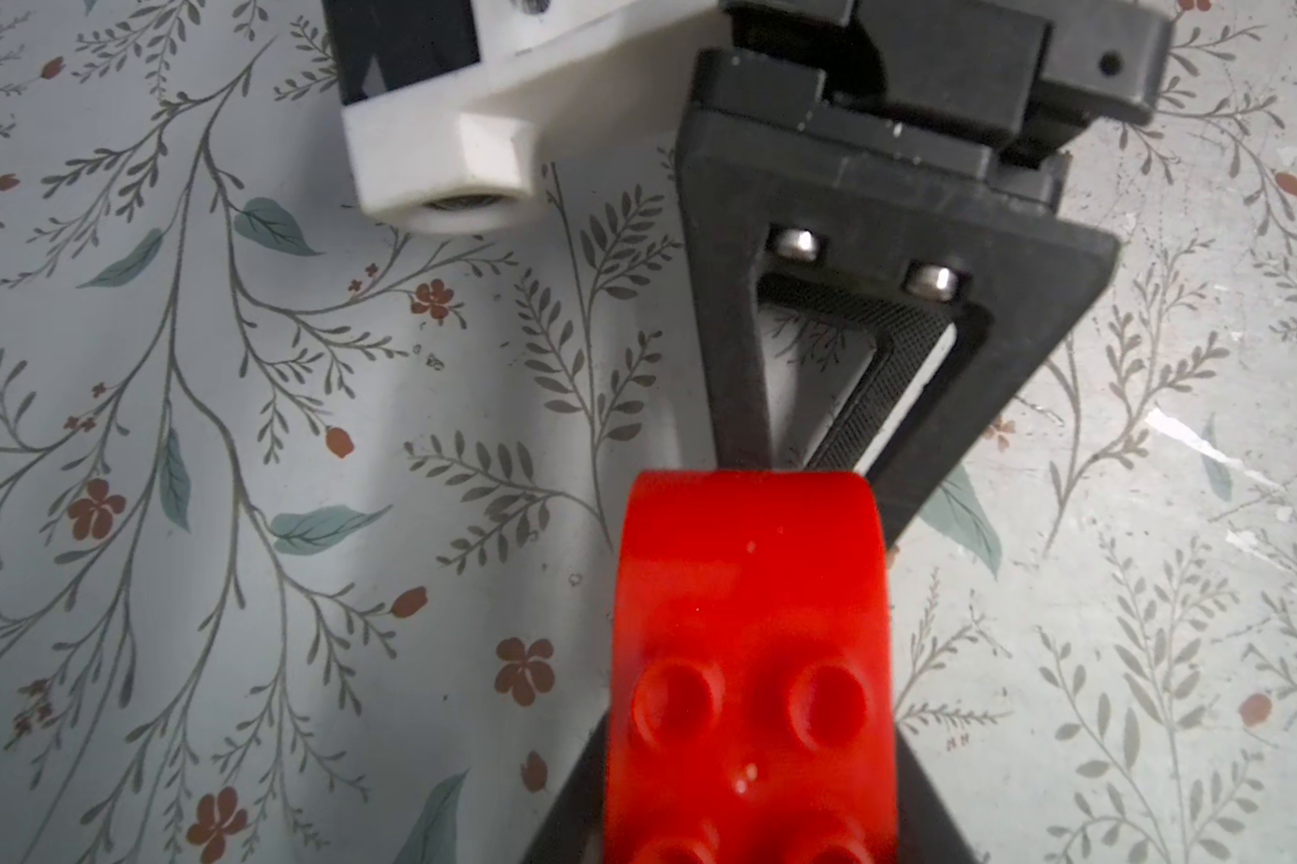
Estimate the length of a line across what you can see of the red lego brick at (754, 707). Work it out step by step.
True size ~ 3.1 cm
Opposite edges: (612, 707), (890, 707)
Size in the image = 890 - 612 = 278 px
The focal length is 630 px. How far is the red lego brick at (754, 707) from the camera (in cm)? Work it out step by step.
Distance from the camera = focal length * true size / size in the image = 630 * 3.1 / 278 = 7.0 cm
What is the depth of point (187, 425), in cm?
18.8
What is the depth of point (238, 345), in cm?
19.6
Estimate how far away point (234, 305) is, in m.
0.199
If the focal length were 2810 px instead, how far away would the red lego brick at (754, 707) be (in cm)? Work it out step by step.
Distance from the camera = focal length * true size / size in the image = 2810 * 3.1 / 278 = 31.3 cm
